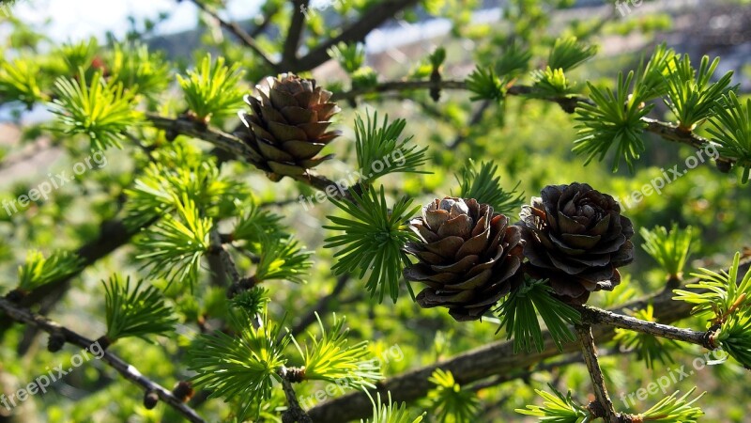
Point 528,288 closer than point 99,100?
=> Yes.
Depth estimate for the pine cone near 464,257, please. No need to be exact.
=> 181 millimeters.
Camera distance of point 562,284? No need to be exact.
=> 183 millimeters.
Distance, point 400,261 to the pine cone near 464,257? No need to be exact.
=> 17 millimeters.
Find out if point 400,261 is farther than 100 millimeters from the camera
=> Yes.
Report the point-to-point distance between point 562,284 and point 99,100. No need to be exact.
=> 140 millimeters.
